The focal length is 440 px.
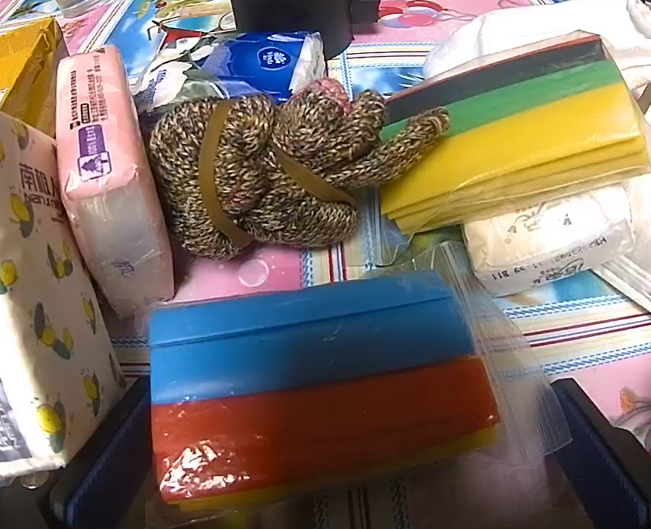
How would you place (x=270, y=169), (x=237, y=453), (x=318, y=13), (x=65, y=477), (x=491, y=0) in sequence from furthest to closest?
(x=491, y=0), (x=318, y=13), (x=270, y=169), (x=237, y=453), (x=65, y=477)

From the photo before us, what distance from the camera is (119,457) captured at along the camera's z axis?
8.0 centimetres

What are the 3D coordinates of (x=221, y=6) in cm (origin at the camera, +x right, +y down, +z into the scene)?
(-7.0, -16.5, 24.0)

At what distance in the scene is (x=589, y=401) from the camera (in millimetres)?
89

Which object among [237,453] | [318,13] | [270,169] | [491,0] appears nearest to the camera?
[237,453]

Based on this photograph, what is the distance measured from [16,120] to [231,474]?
0.10 metres

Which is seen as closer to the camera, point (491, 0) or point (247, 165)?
point (247, 165)

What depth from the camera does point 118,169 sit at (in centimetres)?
9.1

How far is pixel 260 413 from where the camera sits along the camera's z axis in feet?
0.30

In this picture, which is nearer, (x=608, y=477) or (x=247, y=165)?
(x=608, y=477)

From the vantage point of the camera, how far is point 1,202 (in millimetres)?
69

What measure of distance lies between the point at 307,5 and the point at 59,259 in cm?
14.5

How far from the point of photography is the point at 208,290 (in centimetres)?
13.5

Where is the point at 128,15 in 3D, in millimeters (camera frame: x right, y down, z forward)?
(-143, -173, 249)

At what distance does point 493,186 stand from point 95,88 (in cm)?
11.8

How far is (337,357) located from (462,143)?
6.7cm

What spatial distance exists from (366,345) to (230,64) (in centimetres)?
12.0

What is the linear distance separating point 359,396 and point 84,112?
3.97 inches

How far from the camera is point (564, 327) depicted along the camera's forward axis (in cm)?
12.0

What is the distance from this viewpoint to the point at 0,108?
0.13m

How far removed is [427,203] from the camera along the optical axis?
0.401 ft

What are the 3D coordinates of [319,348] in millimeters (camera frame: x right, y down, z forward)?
(-2, 20, 101)

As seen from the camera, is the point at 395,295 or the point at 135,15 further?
the point at 135,15
